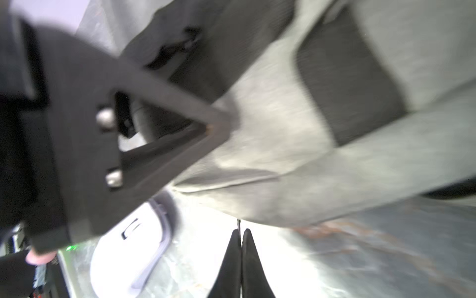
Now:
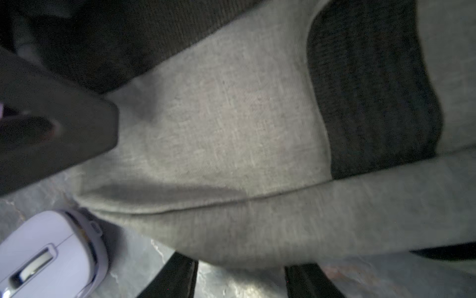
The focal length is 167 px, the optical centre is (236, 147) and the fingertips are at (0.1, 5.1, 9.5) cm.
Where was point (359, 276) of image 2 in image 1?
[353, 230]
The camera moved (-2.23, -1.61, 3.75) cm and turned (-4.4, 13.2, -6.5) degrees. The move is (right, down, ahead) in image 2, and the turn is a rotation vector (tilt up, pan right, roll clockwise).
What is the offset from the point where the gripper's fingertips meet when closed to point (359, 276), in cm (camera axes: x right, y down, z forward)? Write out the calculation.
Match in image 1: (353, 230)
Lens distortion: small
Corrected for the turn = (353, 230) rotated by (4.4, -13.2, 6.5) degrees = (293, 215)
Shift in x = 293 - 359 = -66 px
Pixels from centre = 293 - 236 = 57 px
Depth = (focal length * move right - pixels from centre * move ahead) / shift = (167 * (-2.23) - 57 * 3.75) / (-66) = (-372.41 - 213.75) / (-66) = -586.16 / (-66) = 8.9 cm
Right of the camera ≈ 6.6 cm
Down from the camera ≈ 6.4 cm
Offset = (right, down, depth) - fingertips = (6.6, 6.4, 8.9) - (0.1, 5.1, 9.5) = (6.5, 1.3, -0.6) cm
Between the fingers? no
